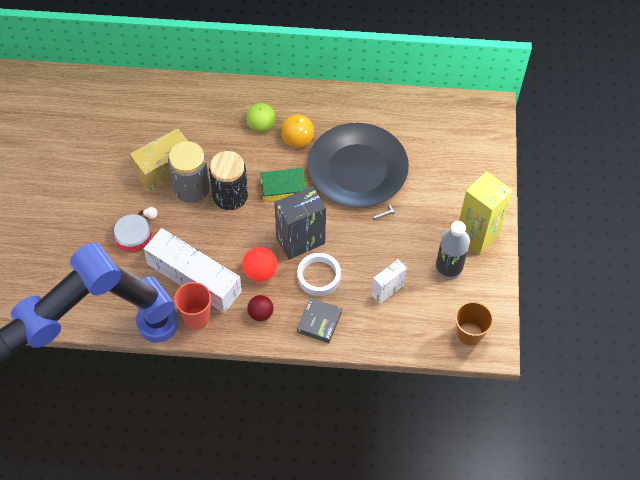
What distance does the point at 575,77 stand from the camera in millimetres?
3706

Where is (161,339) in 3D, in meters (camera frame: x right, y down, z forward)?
(-0.338, 0.212, 2.383)

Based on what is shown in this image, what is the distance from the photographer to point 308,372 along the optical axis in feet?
10.41

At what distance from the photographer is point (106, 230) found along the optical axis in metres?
2.53

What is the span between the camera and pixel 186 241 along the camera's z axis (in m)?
2.52

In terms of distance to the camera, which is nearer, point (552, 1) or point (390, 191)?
point (390, 191)

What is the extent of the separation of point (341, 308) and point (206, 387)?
858 millimetres

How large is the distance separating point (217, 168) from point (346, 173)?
0.33 m

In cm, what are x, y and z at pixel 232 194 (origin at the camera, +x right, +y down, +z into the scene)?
(-19.6, -10.2, 250.1)

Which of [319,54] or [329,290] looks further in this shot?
[319,54]

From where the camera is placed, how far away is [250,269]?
242.4 cm

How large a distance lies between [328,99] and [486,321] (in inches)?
27.71

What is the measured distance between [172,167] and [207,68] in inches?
15.17

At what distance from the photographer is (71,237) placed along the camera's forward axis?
8.281ft

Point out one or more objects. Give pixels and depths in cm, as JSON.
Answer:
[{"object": "box", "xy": [484, 211], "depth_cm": 237.0}, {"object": "jar", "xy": [188, 171], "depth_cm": 246.1}]

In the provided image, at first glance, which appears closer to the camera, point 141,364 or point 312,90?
point 312,90

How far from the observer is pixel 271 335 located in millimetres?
2409

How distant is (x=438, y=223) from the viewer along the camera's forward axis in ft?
8.38
